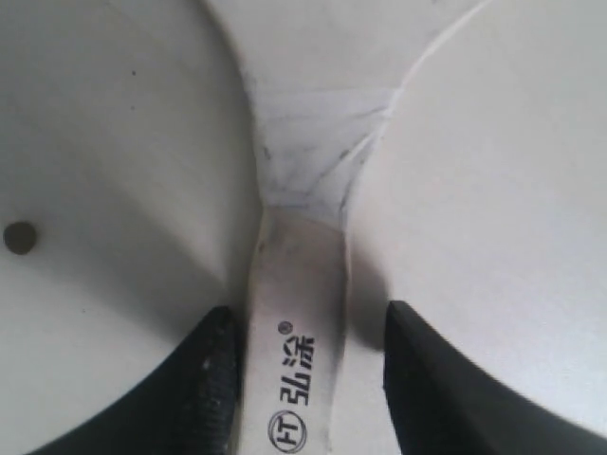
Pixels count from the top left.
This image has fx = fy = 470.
viewer distance to the printed handle: 0.11m
viewer distance to the stray bean: 0.11m
end effector lateral offset to the stray bean: left 0.07m
